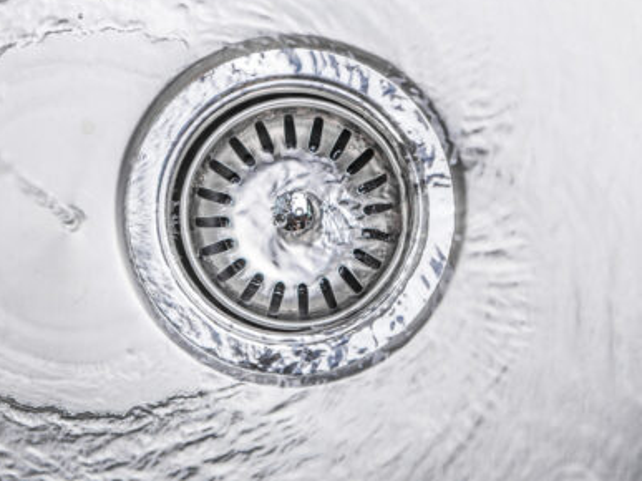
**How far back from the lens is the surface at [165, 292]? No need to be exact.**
20 inches

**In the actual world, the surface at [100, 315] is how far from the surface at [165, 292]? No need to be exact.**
1 inch

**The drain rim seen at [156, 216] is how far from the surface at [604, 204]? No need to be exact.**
6 inches

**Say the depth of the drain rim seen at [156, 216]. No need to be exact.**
21 inches

